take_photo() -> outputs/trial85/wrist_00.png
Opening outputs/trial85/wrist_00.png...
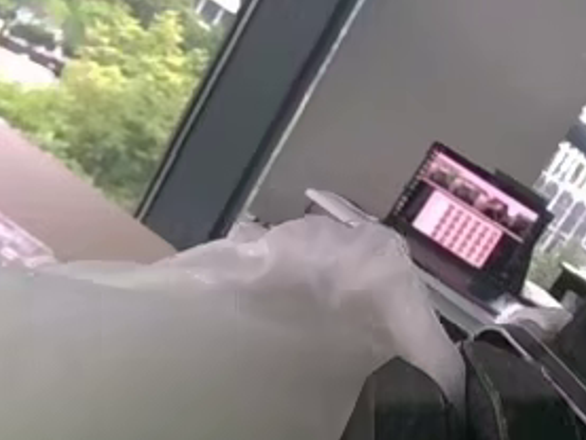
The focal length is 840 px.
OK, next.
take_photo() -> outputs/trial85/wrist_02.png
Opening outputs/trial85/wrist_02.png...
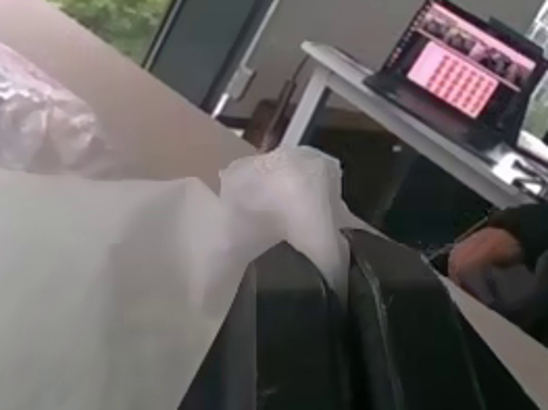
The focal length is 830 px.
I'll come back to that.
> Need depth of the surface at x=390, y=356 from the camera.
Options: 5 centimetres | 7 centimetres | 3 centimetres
7 centimetres
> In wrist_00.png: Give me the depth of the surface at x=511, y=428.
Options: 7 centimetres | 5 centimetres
7 centimetres
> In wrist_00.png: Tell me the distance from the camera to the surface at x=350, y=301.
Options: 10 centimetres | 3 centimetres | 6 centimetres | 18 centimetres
10 centimetres
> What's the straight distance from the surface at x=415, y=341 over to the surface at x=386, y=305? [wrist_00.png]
1 centimetre
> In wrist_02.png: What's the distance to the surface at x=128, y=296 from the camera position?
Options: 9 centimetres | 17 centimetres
9 centimetres
